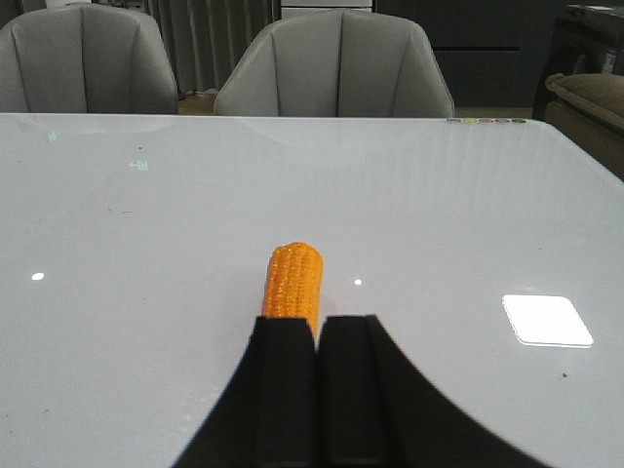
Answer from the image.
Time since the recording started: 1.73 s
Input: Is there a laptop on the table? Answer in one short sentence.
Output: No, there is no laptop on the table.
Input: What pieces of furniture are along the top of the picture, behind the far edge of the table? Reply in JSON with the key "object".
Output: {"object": "chairs"}
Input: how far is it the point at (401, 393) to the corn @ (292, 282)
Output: ~0.281 meters
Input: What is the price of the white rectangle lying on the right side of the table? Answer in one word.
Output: Unknown
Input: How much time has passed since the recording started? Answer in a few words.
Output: 1.73 seconds
